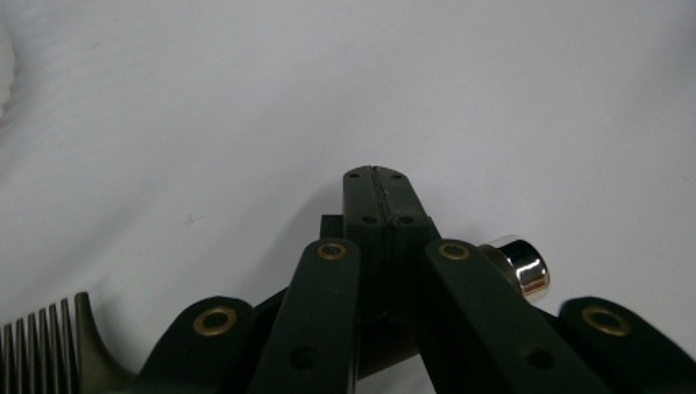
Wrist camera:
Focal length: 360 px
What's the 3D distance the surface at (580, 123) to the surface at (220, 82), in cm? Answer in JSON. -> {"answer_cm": 13.3}
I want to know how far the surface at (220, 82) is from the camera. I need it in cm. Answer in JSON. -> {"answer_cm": 12.5}
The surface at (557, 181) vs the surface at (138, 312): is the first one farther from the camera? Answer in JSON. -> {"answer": true}
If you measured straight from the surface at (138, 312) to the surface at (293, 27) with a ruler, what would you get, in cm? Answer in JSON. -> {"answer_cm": 11.2}
